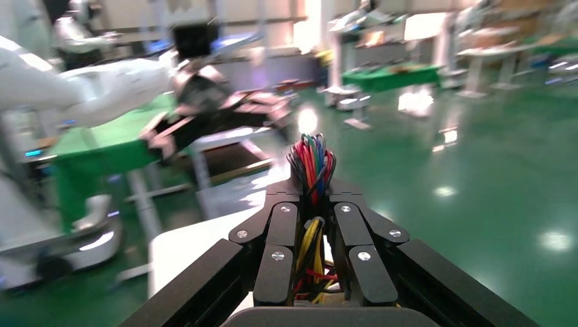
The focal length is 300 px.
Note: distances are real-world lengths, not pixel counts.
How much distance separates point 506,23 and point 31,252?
677.9cm

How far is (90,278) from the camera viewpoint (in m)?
1.837

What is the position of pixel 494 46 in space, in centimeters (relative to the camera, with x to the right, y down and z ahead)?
(329.5, -194.8, 476.7)

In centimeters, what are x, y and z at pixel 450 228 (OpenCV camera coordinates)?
(94.3, 36.7, 175.1)

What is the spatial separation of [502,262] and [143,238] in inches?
87.56

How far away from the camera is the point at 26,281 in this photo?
175.7 cm

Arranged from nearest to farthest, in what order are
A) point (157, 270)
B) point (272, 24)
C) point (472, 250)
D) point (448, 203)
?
point (157, 270) → point (472, 250) → point (448, 203) → point (272, 24)

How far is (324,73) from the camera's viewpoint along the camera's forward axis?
210.36 inches

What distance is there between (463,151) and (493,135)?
49.5 centimetres

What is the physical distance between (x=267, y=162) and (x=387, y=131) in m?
1.769

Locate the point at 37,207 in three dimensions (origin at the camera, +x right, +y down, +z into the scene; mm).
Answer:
(-1415, 227, 1639)

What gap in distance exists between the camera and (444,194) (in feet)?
6.769

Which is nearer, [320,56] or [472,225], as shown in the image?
[472,225]

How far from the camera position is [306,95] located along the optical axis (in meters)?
5.153

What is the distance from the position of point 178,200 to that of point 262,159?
3.311 ft

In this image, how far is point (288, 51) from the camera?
5.045 metres

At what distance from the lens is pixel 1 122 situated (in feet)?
4.309

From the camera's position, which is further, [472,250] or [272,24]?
[272,24]

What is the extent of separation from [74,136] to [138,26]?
10.653 ft

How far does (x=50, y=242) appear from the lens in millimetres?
1703

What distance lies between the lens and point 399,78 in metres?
3.038

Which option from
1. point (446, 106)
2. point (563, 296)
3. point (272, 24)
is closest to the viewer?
point (563, 296)
